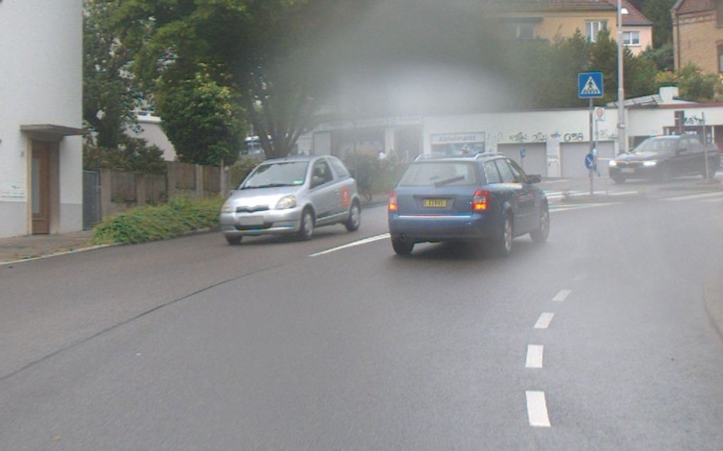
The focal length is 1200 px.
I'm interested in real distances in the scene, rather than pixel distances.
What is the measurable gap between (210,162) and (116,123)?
5.49 metres

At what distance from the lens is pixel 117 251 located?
21.9 meters

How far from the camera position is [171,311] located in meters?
11.8

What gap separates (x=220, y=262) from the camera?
17773 mm

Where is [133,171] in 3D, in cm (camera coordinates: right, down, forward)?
(-640, -144, 3352)

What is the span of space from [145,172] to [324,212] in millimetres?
13058

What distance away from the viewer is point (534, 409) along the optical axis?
24.5 ft

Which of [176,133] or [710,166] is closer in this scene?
[710,166]

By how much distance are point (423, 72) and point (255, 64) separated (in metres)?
35.5

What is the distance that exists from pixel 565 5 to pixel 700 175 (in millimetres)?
45289

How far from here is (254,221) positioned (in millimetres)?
21800

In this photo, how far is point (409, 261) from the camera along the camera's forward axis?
16.9 m

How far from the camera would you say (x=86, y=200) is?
30.2 metres

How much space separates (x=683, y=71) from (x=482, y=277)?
203 feet

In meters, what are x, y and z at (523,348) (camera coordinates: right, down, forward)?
(1.28, 0.92, 9.70)

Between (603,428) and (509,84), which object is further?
(509,84)

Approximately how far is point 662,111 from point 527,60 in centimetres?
948

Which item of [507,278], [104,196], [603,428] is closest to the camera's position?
[603,428]

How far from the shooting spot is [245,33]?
30774mm

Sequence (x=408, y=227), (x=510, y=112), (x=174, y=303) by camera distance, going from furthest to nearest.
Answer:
(x=510, y=112)
(x=408, y=227)
(x=174, y=303)

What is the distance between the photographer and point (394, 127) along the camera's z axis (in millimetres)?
61871

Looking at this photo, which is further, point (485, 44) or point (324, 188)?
point (485, 44)

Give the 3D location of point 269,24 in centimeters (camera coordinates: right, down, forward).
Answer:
(-242, -508, 3160)
